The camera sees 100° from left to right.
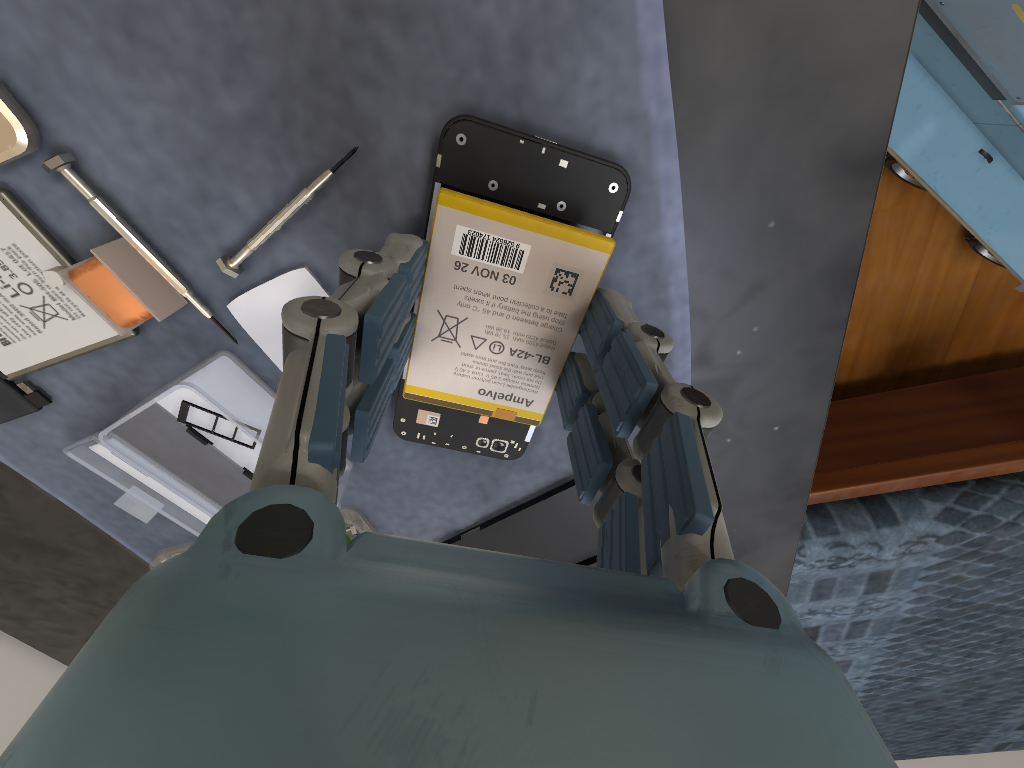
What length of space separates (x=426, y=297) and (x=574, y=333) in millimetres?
57

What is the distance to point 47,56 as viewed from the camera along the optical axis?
137mm

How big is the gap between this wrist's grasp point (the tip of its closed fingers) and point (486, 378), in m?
0.03

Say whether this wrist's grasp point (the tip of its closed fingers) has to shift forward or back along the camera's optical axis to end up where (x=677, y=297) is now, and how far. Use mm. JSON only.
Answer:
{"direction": "forward", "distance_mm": 37}

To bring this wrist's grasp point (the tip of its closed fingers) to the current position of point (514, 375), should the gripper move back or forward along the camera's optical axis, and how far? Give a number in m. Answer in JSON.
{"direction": "forward", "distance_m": 0.025}

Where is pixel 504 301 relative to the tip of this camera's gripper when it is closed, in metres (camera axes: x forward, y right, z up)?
(0.007, 0.002, 0.017)

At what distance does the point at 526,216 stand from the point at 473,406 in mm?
80

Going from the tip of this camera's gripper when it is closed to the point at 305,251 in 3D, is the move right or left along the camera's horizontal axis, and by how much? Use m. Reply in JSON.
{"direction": "left", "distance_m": 0.079}

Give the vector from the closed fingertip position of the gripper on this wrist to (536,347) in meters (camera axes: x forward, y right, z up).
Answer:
(0.018, 0.014, 0.001)

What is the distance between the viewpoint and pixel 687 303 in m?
0.19

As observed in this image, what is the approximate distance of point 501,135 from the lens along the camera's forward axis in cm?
14.4

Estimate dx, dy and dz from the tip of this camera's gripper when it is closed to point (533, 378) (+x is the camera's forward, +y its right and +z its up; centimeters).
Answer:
(2.6, 1.4, -1.1)

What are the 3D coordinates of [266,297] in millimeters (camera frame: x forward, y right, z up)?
(181, -104, 37)

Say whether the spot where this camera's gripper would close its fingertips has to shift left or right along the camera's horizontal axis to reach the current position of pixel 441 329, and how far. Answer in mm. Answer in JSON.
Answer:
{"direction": "left", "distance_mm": 22}

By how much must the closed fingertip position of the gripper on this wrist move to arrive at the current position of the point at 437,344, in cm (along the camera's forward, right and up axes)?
(1.7, -2.4, 0.2)

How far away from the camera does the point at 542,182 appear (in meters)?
0.15

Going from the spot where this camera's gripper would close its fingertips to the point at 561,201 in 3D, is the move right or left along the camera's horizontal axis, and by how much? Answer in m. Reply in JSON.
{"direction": "right", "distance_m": 0.023}

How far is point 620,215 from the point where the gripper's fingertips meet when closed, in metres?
0.07

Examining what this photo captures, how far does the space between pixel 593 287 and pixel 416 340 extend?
0.07 m

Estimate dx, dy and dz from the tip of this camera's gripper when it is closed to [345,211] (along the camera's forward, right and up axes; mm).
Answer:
(17, -59, 54)
